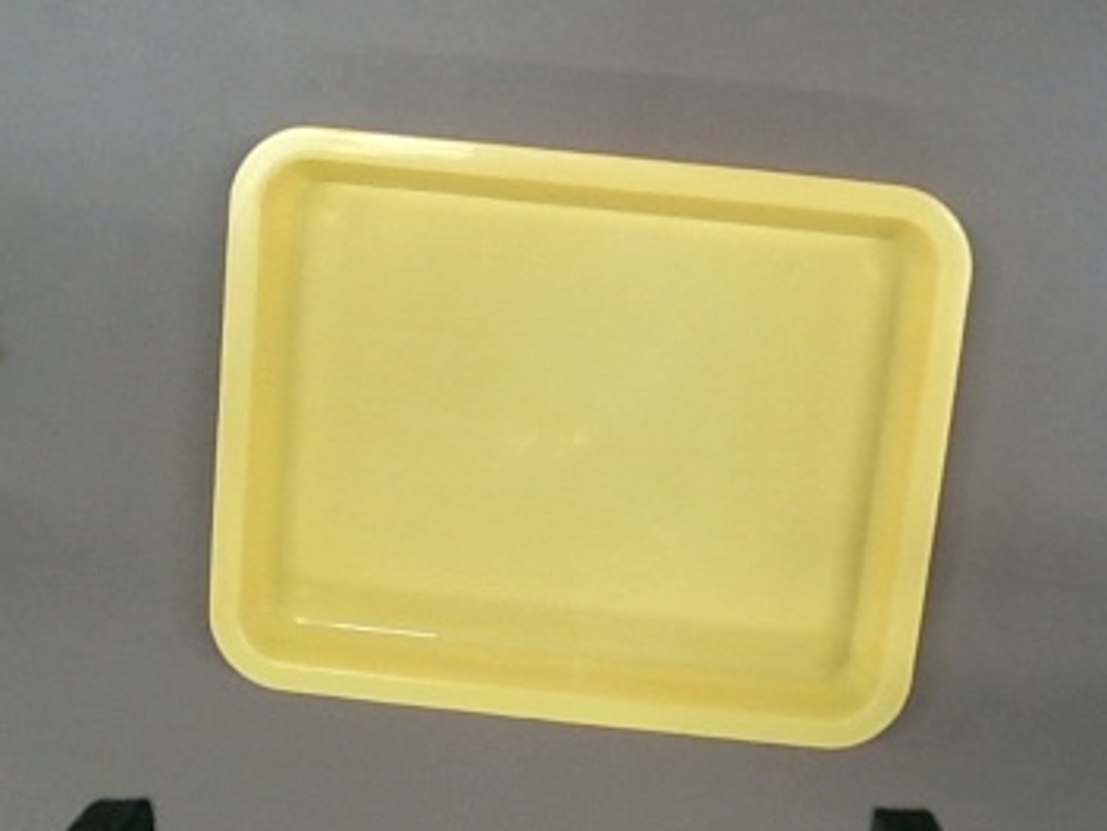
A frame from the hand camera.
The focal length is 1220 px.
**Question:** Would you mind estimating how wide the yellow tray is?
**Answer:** 334 mm.

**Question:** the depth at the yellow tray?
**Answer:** 585 mm.

